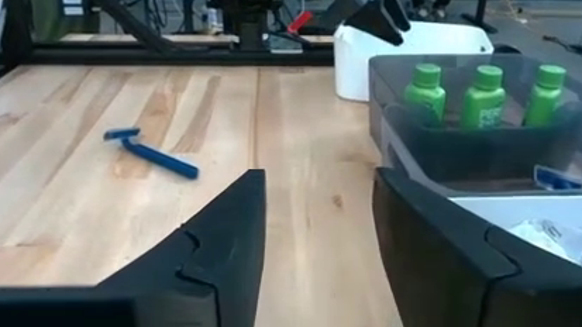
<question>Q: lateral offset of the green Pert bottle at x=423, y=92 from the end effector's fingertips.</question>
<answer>11.3 centimetres to the right</answer>
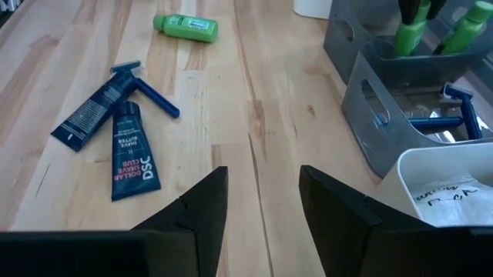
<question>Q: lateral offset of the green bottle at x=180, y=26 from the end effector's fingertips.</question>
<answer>10.9 centimetres to the left</answer>
